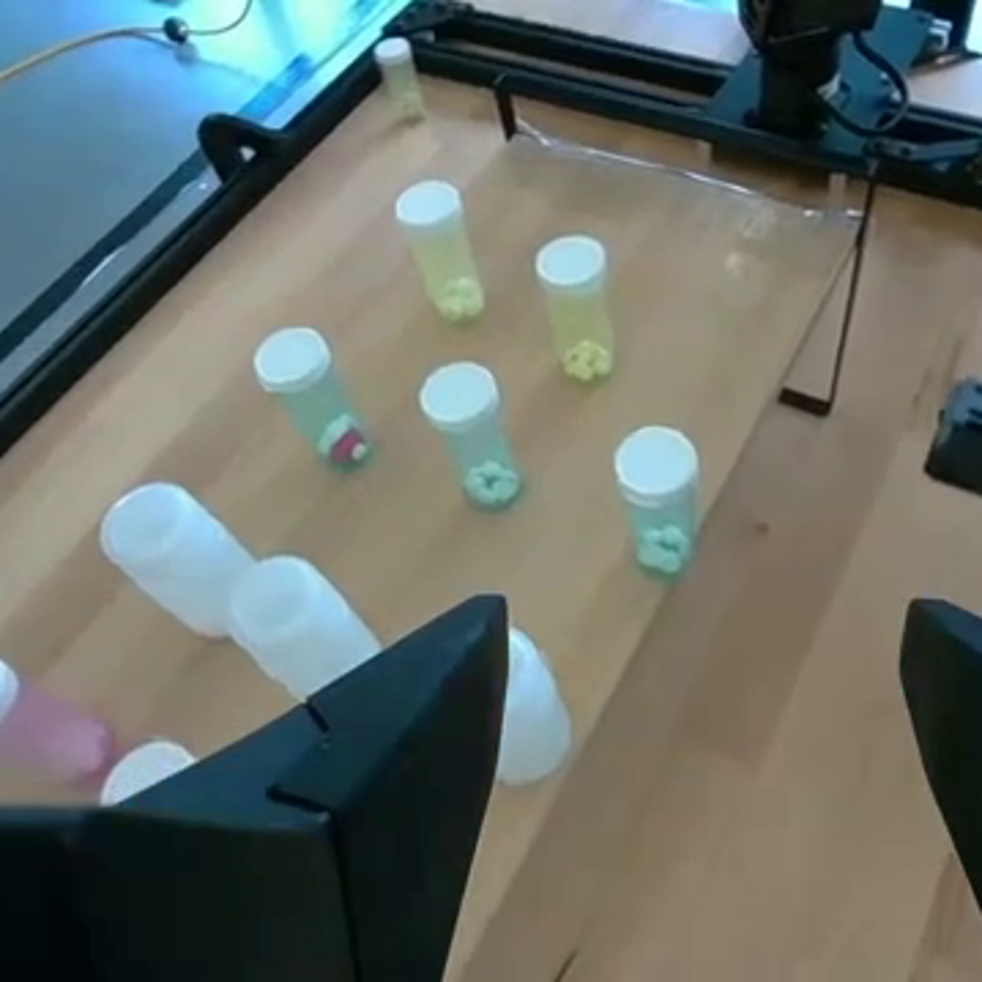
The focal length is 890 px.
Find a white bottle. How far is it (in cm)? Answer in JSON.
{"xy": [302, 630], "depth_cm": 27.2}
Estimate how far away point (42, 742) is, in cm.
28.0
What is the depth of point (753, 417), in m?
0.365
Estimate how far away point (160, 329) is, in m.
0.626
